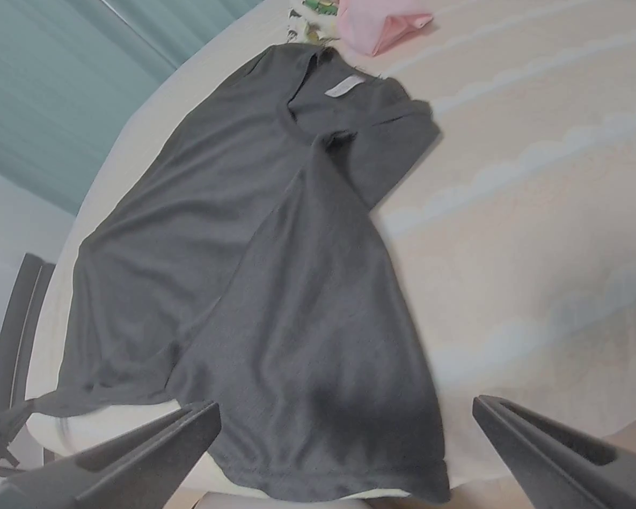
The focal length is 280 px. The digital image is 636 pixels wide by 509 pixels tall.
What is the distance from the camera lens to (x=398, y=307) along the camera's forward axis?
0.116 meters

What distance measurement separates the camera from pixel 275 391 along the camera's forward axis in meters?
0.130

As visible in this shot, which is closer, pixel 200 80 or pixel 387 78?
pixel 387 78

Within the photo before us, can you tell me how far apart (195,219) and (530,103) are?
0.932 ft

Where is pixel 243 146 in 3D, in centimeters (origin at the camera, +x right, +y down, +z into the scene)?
(-7.6, -10.8, 26.8)

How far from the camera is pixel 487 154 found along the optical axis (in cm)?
13.2

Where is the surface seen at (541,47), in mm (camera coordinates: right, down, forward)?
(163, -158, 140)

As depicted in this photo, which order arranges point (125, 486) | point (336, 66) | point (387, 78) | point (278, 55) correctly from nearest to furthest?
1. point (125, 486)
2. point (387, 78)
3. point (336, 66)
4. point (278, 55)

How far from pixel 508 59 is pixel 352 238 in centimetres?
18.2

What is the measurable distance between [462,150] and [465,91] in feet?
0.193

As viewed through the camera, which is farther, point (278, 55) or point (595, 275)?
point (278, 55)

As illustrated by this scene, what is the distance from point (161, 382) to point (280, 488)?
0.121m

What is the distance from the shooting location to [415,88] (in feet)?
0.610

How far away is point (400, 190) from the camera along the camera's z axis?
152 mm

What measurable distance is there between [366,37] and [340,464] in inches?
13.01

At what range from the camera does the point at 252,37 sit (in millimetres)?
545

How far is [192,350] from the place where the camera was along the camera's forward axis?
6.74 inches

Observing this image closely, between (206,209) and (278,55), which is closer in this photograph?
(206,209)

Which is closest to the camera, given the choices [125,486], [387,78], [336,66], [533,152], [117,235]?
[125,486]

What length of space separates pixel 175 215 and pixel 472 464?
32.5 centimetres

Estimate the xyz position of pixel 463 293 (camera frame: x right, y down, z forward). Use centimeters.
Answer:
(6.4, 1.7, 11.1)

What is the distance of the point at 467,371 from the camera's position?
0.099 meters

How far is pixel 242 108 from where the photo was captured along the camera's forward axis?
31.3cm
